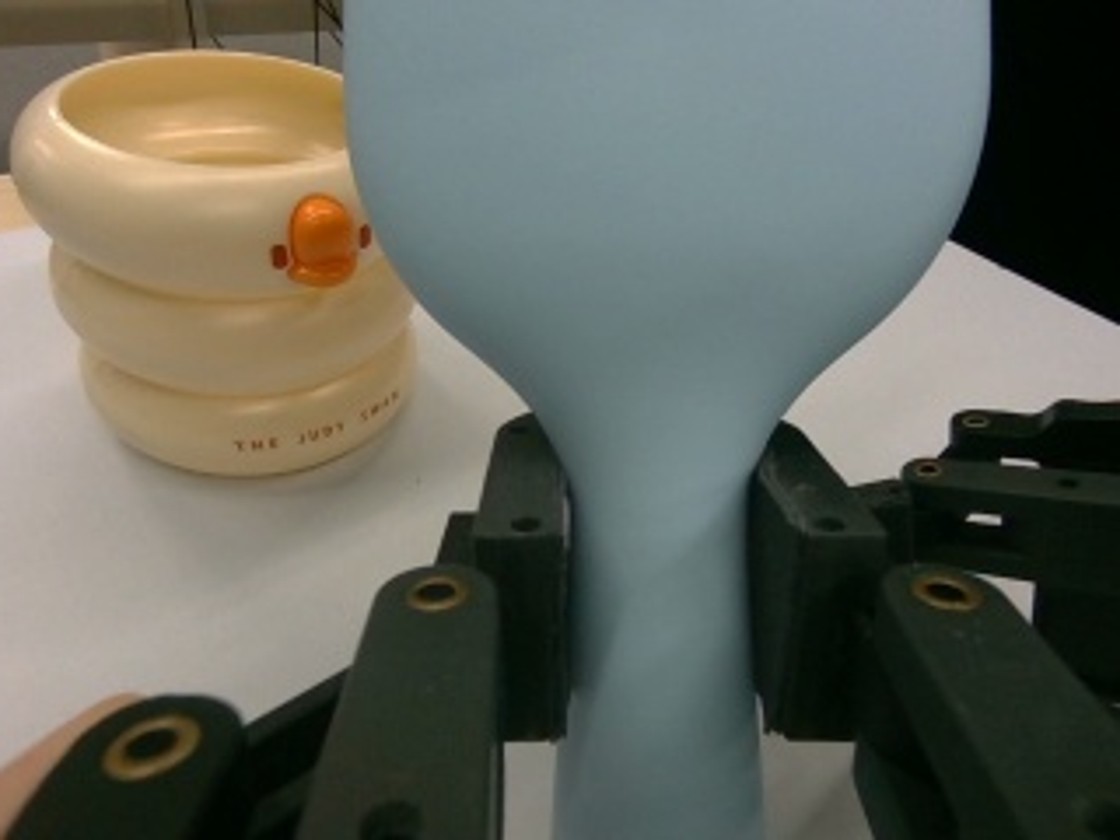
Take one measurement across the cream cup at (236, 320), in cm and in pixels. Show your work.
True size ≈ 12.9 cm
Opposite edges: (153, 53), (283, 471)
Size in the image = √((283 - 153)² + (471 - 53)²) = 438 px
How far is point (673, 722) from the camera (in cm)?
8.1
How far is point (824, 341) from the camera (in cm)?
8.7
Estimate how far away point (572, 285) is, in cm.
8.1
